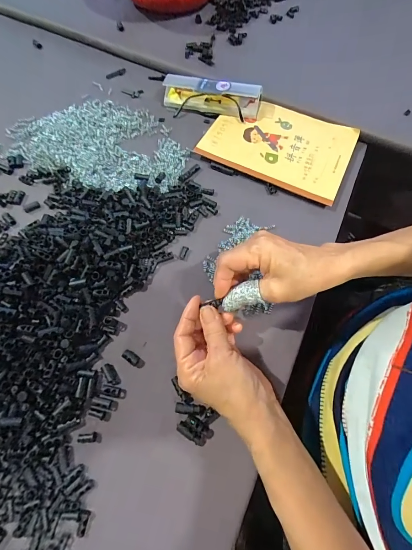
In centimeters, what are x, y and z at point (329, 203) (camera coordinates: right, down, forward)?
(16.7, -9.8, 38.2)

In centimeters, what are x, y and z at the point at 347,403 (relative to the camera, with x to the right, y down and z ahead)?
(13.9, 12.2, 29.8)

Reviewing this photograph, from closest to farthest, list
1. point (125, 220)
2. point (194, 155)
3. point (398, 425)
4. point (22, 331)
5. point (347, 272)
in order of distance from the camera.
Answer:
point (398, 425)
point (347, 272)
point (22, 331)
point (125, 220)
point (194, 155)

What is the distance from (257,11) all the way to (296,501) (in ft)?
2.495

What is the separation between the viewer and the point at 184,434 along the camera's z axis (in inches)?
12.19

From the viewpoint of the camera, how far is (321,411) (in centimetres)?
33.3

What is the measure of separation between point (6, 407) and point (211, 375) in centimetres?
20.5

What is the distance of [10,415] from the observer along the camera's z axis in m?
0.319

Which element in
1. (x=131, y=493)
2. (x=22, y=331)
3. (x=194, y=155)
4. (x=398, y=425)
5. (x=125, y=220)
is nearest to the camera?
(x=398, y=425)

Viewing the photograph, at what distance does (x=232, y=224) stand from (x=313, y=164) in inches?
5.94

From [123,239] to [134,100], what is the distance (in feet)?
0.883

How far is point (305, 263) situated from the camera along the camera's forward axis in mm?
268

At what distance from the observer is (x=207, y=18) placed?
531 mm

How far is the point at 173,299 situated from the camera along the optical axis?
36.6cm

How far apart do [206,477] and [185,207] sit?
292 mm

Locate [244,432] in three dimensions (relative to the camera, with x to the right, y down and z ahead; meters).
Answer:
(0.032, 0.122, 0.255)

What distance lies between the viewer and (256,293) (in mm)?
286

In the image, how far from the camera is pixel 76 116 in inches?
18.00

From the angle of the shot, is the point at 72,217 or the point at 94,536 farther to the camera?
the point at 72,217

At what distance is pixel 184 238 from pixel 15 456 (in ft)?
0.867

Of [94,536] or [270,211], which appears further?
[270,211]

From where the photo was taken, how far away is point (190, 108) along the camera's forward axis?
458 mm

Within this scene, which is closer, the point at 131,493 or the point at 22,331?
the point at 131,493
